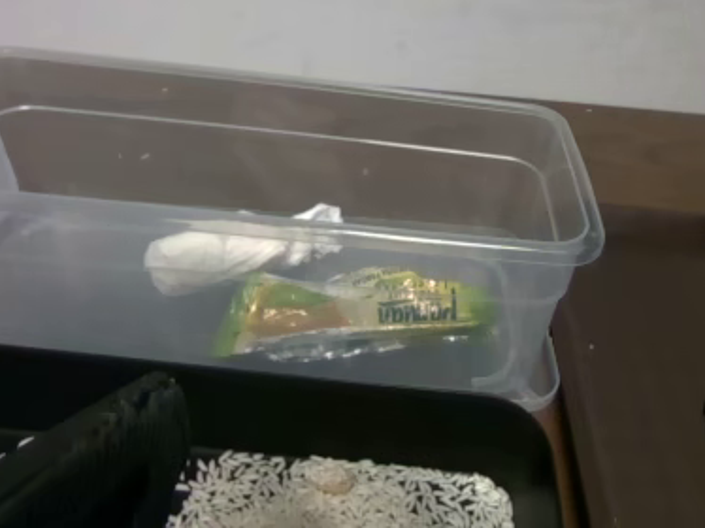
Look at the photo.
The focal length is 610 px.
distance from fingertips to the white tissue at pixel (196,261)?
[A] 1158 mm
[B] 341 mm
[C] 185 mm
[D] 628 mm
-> C
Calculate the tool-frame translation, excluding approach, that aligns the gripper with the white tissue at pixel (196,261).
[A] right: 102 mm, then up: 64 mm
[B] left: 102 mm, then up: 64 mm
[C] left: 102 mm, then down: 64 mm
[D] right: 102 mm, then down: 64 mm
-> C
